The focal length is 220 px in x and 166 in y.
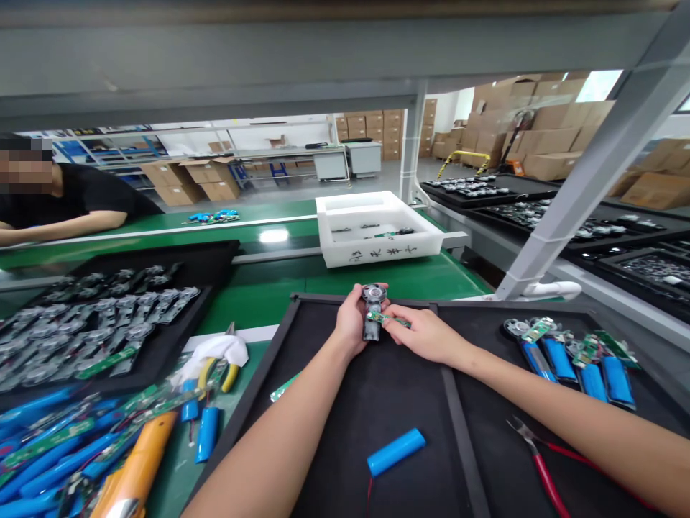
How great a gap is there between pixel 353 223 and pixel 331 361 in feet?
1.964

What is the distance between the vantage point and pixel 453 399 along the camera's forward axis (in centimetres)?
27.1

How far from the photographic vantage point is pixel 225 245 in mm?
742

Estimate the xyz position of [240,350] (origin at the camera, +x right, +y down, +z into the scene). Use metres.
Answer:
(-0.181, 0.214, 0.404)

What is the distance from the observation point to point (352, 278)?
2.012ft

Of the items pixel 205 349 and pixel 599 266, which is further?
pixel 599 266

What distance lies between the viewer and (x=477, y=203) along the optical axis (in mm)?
884

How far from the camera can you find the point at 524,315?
37.9 centimetres

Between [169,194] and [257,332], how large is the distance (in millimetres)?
4440

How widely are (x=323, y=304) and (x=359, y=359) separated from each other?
152mm

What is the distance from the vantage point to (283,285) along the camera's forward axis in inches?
23.71

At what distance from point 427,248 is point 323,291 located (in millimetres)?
318

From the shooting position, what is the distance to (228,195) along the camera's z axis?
12.300ft

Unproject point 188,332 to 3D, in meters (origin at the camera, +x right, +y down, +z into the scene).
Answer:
(-0.307, 0.191, 0.464)

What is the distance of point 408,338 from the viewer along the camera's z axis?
29.7 cm

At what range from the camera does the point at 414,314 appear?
31.7 cm

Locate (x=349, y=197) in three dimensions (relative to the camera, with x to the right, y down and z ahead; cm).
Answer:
(2.4, -35.0, 97.3)

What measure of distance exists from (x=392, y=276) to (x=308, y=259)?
280 millimetres

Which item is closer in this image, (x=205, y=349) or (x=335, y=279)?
(x=205, y=349)

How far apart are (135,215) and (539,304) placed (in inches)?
69.38
